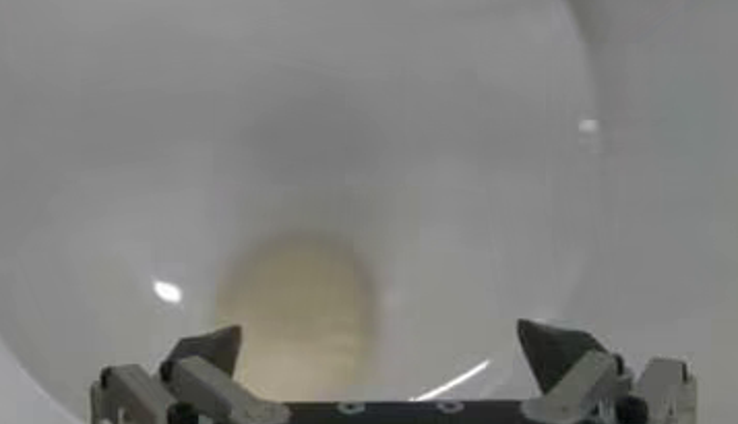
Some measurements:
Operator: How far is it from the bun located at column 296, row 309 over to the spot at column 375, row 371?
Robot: 54 millimetres
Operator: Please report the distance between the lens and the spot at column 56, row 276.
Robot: 325 millimetres
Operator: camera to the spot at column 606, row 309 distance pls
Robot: 387 millimetres
